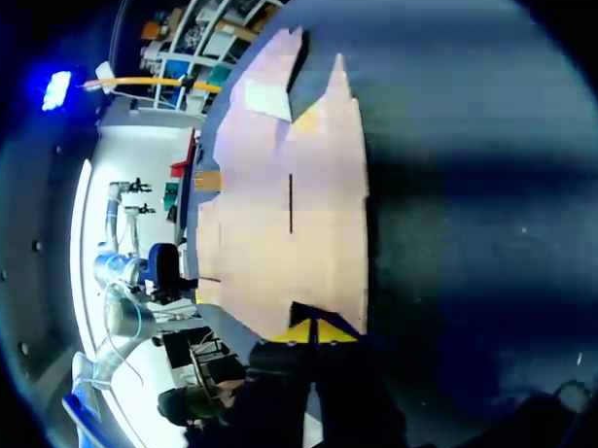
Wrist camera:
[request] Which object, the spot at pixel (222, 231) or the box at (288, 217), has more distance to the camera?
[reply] the spot at pixel (222, 231)
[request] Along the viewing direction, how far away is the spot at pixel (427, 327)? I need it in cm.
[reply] 6.4 cm
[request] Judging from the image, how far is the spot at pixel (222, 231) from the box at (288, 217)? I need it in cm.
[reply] 17.1 cm
